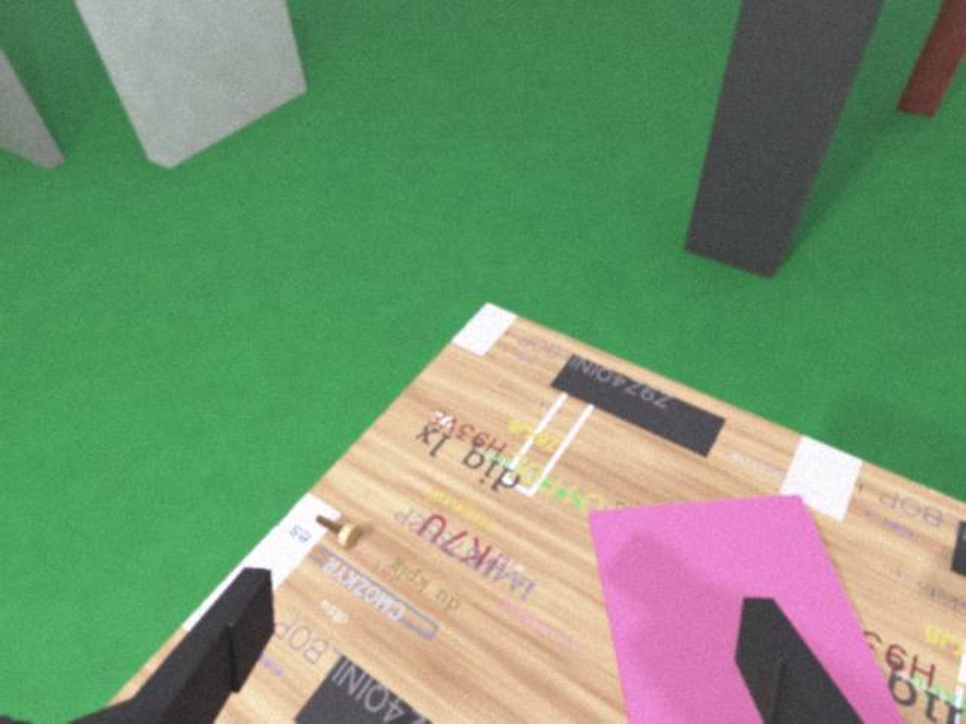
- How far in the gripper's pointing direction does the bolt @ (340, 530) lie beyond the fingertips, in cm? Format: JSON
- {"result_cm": 11.5}
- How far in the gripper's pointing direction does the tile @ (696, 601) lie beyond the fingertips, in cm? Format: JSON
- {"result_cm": 9.6}
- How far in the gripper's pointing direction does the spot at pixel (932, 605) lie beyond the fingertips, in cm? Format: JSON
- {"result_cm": 9.9}
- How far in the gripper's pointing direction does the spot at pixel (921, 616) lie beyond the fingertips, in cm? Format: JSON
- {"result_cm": 9.6}
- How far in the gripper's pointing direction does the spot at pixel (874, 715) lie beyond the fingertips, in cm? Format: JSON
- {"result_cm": 6.5}
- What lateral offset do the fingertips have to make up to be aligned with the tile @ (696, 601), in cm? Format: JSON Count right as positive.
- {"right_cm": 7.0}
